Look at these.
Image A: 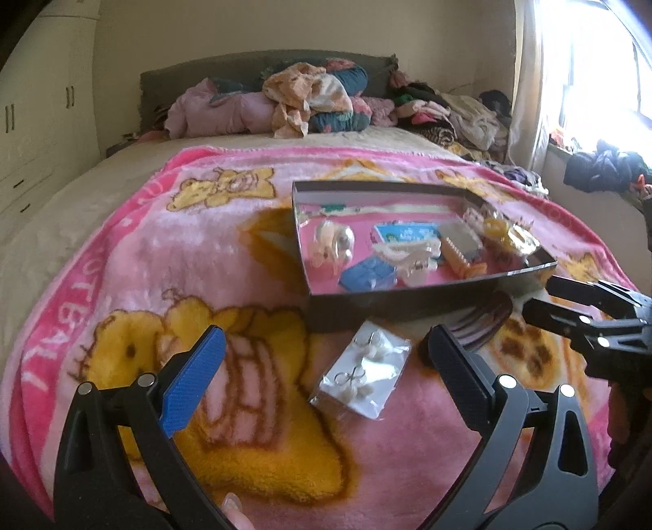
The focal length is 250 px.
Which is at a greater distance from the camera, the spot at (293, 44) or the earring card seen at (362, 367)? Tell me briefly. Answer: The spot at (293, 44).
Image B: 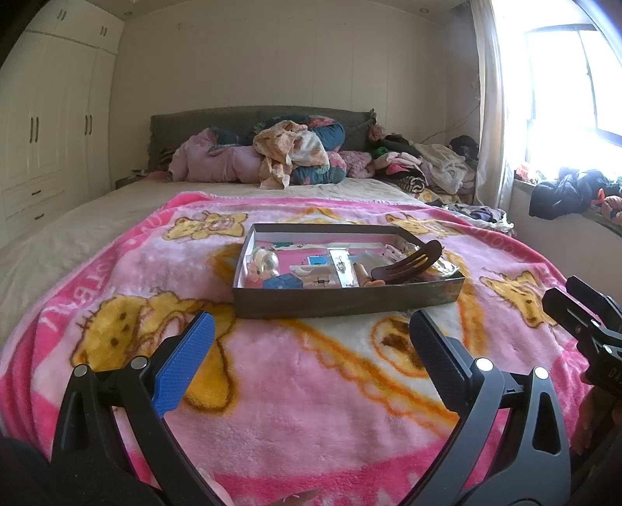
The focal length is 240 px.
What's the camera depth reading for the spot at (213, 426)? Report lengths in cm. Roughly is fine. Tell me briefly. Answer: Somewhere near 13 cm.
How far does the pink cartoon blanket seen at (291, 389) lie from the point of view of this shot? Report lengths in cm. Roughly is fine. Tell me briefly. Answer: Estimated at 17 cm.
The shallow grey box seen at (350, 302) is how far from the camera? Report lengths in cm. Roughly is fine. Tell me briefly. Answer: Roughly 26 cm from the viewpoint.
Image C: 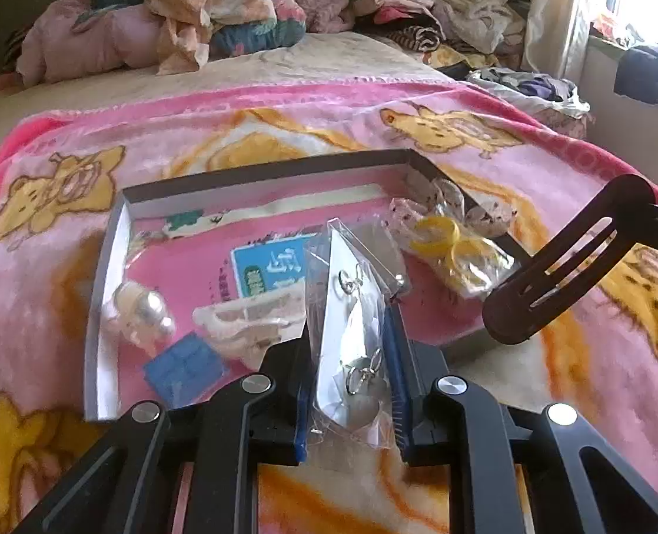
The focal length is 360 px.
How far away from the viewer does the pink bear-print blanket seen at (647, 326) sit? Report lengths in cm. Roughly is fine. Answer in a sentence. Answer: I'd say 22 cm.
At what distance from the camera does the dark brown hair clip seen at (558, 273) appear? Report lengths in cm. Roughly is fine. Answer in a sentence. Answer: The camera is 14 cm from the dark brown hair clip seen at (558, 273).
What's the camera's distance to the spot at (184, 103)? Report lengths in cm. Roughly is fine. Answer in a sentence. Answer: The camera is 54 cm from the spot at (184, 103).
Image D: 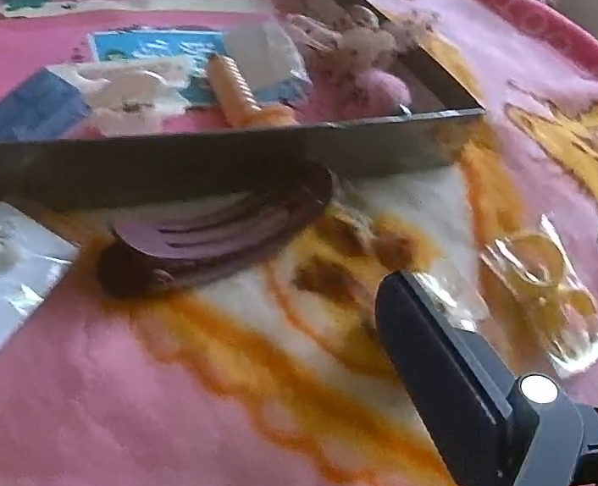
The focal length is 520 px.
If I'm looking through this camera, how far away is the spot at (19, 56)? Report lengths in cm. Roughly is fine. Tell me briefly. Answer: 26 cm.
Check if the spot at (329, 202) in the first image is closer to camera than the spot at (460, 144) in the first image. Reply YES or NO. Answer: YES
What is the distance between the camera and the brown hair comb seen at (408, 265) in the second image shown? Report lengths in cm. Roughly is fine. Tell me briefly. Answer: Roughly 31 cm.
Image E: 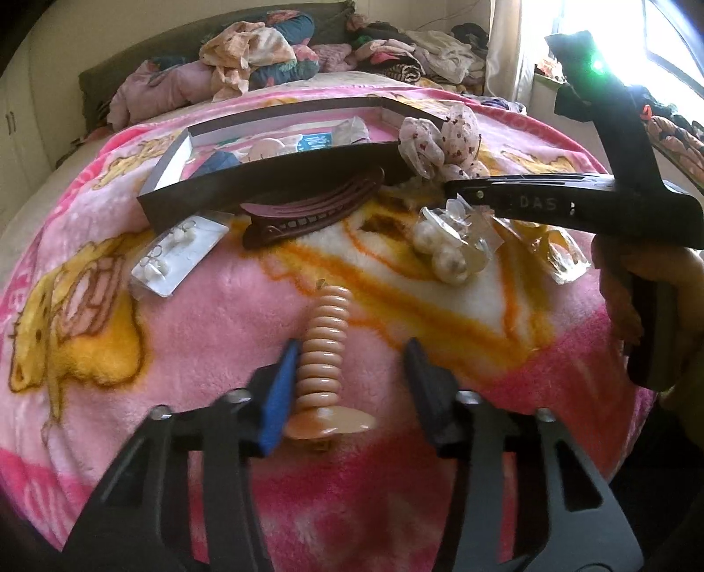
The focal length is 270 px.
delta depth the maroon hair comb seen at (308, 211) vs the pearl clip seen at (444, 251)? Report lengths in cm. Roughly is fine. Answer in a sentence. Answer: My estimate is 3 cm.
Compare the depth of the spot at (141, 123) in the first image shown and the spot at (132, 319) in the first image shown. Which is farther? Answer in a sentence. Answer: It would be the spot at (141, 123) in the first image shown.
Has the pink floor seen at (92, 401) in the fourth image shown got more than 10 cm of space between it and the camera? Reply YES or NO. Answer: YES
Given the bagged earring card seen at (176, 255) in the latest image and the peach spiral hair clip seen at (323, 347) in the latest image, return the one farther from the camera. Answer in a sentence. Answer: The bagged earring card lies farther out.
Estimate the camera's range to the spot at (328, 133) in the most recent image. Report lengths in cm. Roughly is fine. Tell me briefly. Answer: Maybe 30 cm.
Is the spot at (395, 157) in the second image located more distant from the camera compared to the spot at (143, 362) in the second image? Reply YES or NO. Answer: YES
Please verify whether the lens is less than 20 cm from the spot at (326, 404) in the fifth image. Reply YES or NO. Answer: YES
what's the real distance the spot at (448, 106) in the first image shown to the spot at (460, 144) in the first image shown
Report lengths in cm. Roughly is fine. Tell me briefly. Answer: Just about 36 cm.
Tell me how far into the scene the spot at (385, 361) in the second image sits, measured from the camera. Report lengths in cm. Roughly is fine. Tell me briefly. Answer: About 20 cm from the camera.
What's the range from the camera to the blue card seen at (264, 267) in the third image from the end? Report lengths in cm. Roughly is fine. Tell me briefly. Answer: About 27 cm.
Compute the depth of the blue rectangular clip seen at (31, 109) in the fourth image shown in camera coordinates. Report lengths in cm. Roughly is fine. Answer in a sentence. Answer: The camera is 19 cm from the blue rectangular clip seen at (31, 109) in the fourth image shown.
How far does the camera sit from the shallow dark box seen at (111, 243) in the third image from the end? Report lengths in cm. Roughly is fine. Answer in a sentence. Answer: It's 25 cm away.
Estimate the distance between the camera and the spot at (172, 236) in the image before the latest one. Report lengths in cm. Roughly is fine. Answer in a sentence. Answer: Its depth is about 20 cm.
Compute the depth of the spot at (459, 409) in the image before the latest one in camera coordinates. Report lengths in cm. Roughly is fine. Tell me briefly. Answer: About 8 cm from the camera.
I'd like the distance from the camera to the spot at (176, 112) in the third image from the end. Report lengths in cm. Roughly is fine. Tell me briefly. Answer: 52 cm from the camera.
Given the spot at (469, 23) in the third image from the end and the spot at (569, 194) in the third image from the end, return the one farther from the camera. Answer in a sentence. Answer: That's the spot at (469, 23) in the third image from the end.
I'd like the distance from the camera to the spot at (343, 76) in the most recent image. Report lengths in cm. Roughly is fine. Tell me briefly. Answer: Maybe 104 cm.
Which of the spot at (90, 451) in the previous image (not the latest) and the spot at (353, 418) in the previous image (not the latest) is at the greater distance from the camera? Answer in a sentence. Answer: The more distant is the spot at (353, 418) in the previous image (not the latest).
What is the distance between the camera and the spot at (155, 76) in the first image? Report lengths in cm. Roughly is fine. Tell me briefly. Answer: 128 cm from the camera.
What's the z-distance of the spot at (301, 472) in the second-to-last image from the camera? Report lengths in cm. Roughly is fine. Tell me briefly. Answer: 17 cm from the camera.
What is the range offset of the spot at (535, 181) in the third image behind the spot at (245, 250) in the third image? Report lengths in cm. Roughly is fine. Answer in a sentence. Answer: It's 12 cm farther away.
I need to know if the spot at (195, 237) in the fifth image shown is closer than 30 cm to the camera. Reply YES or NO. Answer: YES
